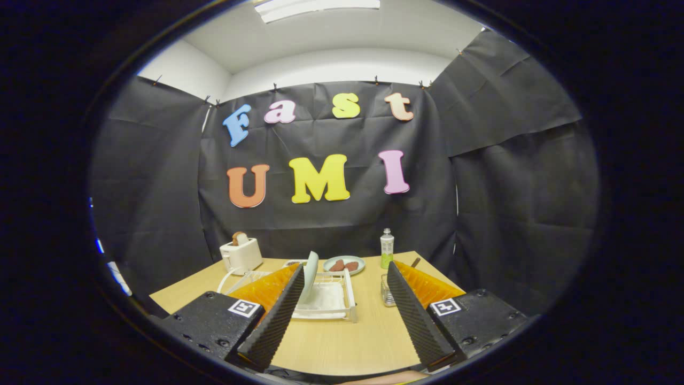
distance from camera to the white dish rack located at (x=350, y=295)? around 412 mm
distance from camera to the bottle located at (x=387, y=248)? around 717 mm
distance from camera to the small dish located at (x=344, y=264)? around 789 mm
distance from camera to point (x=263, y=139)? around 975 mm
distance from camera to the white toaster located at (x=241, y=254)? around 639 mm
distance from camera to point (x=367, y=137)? around 1030 mm
